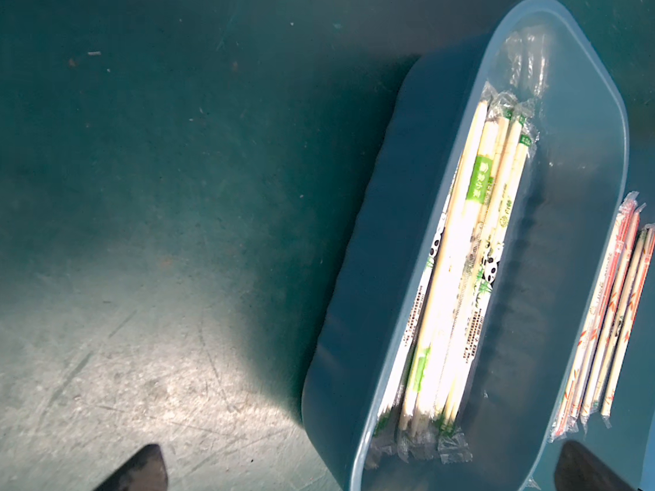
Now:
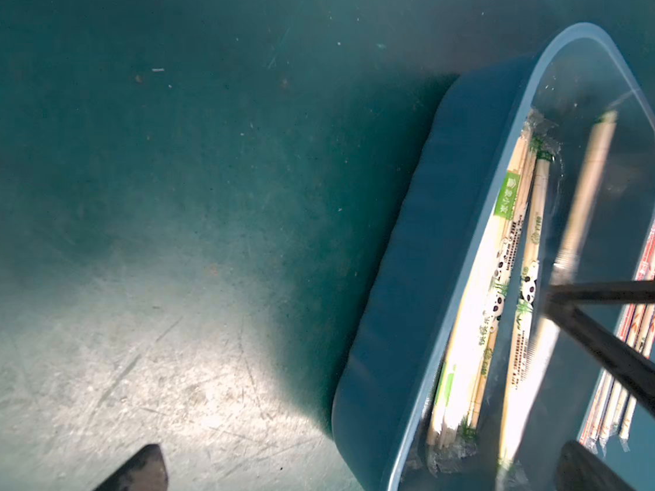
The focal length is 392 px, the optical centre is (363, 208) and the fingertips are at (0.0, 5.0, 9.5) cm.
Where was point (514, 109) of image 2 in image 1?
[468, 87]
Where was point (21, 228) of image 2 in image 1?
out of view
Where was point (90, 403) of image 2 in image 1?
[40, 403]
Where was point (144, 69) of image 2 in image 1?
[79, 53]
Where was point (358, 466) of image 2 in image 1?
[329, 456]
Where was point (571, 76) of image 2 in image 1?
[533, 53]
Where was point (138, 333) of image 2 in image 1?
[89, 329]
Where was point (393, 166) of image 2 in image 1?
[356, 150]
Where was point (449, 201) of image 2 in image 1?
[408, 184]
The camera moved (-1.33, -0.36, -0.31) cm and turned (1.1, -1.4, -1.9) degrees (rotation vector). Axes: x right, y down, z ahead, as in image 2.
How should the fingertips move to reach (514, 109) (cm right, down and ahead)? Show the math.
Same point in image 1: (468, 87)
Lens distortion: small
Corrected for the turn = (468, 87) rotated by (-1.1, 1.4, 1.9) degrees = (482, 98)
Shift in x = 482 − 514 = -32 px
Pixels from centre = 482 − 363 = 119 px
Depth = (focal length × move right − pixels from centre × move ahead) / shift = (392 × (-1.33) − 119 × (-0.31)) / (-32) = (-521.36 − (-36.89)) / (-32) = -484.47 / (-32) = 15.1 cm
Right of the camera ≈ 5.8 cm
Down from the camera ≈ -3.6 cm
From the fingertips = (right, down, depth) − fingertips = (5.8, -3.6, 15.1) − (0.0, 5.0, 9.5) = (5.8, -8.6, 5.6) cm
Between the fingers? no
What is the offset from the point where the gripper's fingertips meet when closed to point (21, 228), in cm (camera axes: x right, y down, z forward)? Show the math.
Same point in image 1: out of view, so can't triangulate
Depth by eye ≈ 12.3 cm
Right of the camera = (x − centre x) × depth / focal length = (21 − 363) × 12.3 / 392 = -10.7 cm
Down from the camera = (y − centre y) × depth / focal length = (228 − 208) × 12.3 / 392 = 0.6 cm
From the fingertips = (right, down, depth) − fingertips = (-10.7, 0.6, 12.3) − (0.0, 5.0, 9.5) = (-10.7, -4.4, 2.8) cm
Between the fingers? no
